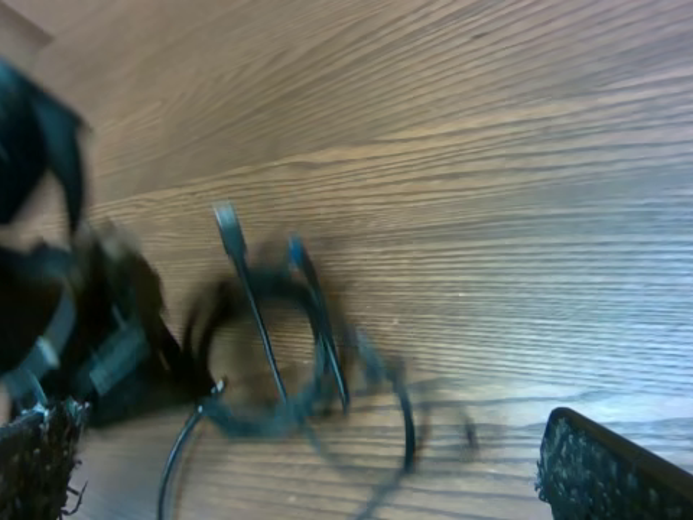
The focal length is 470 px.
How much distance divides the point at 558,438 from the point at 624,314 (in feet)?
0.53

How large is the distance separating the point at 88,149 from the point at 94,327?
46.7 cm

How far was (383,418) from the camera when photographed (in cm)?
27.1

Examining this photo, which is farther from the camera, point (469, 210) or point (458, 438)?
point (469, 210)

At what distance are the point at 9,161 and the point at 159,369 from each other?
0.12m

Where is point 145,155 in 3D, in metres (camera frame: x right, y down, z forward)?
(-0.224, -0.116, 0.505)

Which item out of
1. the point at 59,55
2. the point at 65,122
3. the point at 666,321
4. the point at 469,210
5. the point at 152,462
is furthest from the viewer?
the point at 59,55

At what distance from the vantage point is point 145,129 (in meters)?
0.52

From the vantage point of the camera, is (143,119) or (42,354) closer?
(42,354)

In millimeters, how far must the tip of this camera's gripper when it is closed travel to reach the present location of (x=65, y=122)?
151

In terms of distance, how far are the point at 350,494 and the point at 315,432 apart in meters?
0.04

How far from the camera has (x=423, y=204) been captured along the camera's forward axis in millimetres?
300

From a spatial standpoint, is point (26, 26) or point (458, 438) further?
point (26, 26)

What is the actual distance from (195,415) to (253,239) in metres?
0.14

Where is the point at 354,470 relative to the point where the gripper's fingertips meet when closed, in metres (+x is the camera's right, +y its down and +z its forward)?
(0.010, 0.086, 0.175)

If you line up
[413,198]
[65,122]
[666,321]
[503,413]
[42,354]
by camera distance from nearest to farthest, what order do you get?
[65,122] < [42,354] < [666,321] < [503,413] < [413,198]

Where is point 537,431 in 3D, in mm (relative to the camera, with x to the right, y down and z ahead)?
(91, 82, 229)

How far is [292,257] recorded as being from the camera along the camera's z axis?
344mm

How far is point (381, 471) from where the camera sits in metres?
0.26

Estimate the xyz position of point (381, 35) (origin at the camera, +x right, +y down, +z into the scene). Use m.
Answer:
(0.027, -0.176, 0.368)

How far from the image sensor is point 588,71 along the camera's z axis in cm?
27.1

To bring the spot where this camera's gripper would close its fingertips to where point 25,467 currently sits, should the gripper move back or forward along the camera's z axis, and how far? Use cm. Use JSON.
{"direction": "back", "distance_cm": 2.3}

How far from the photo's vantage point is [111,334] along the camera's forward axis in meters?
0.22

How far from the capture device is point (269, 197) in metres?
0.38

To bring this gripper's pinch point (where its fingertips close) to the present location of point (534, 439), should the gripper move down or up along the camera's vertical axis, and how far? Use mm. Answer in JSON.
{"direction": "down", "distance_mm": 51}

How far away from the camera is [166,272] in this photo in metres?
0.42

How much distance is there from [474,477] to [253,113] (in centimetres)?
34.0
